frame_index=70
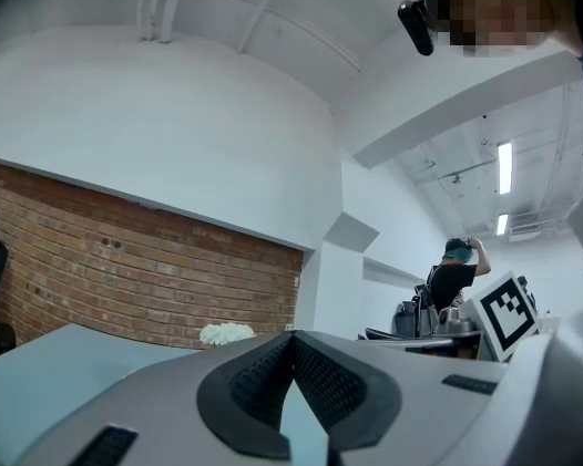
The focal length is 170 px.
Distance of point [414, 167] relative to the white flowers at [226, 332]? 3.043 m
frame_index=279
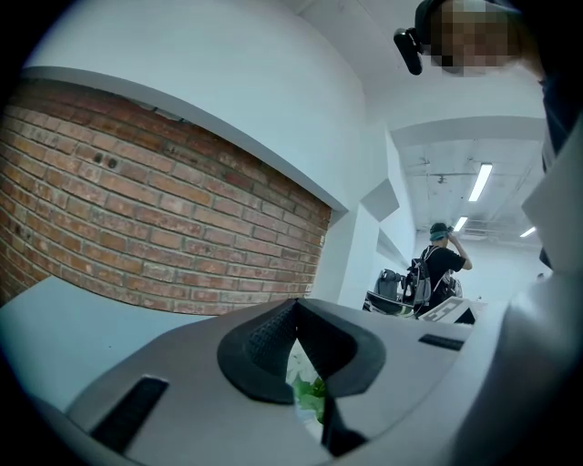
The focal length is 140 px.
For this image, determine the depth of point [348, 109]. 0.781 m
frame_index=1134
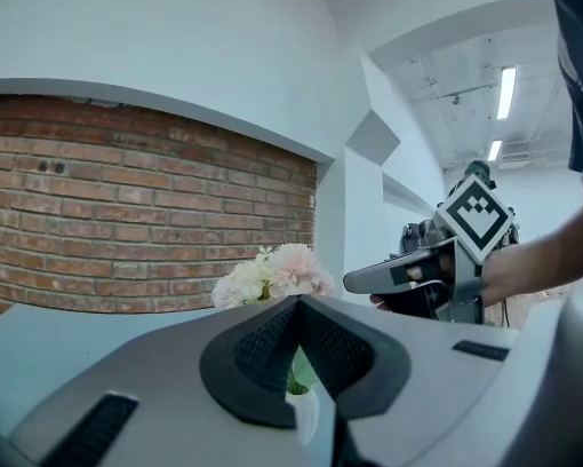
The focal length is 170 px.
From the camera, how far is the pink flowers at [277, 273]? 0.174 m
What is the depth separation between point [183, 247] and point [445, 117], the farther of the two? 1.432 m
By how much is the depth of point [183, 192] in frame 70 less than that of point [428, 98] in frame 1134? 1.003 m
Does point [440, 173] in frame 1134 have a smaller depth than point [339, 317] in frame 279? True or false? false
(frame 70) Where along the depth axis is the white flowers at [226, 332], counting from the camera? 0.354 m
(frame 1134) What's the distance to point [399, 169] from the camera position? 1.324 m
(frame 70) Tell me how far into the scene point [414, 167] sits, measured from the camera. 2.192 m
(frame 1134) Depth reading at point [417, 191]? 1.707 m
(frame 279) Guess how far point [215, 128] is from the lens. 0.361 m
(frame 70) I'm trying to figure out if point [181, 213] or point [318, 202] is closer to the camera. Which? point [181, 213]
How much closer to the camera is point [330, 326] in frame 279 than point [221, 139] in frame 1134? 0.509 m
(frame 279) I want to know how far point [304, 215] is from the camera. 0.744 m
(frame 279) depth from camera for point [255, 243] 0.575 m
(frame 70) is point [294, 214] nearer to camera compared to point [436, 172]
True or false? true
